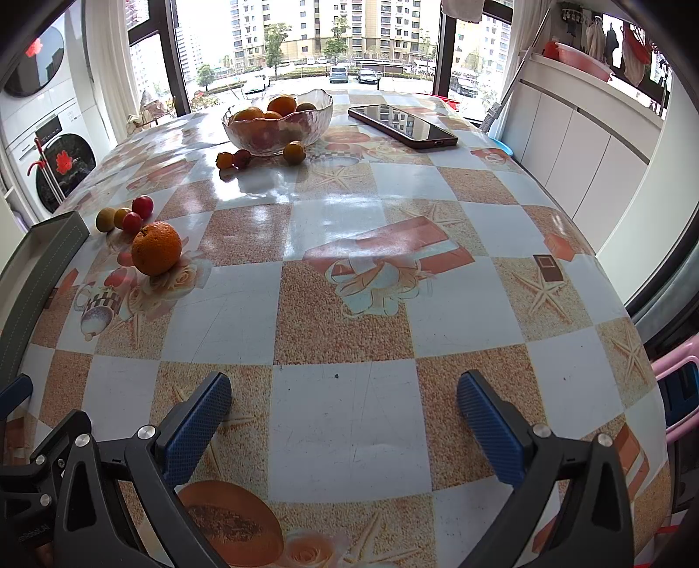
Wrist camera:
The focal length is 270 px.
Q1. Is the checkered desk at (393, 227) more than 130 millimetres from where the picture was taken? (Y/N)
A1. Y.

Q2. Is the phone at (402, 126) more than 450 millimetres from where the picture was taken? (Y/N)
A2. N.

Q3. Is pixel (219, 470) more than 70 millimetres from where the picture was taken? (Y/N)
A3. Y.

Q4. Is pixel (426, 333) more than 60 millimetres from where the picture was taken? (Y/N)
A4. Y.

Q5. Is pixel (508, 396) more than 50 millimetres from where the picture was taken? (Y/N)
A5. Y.

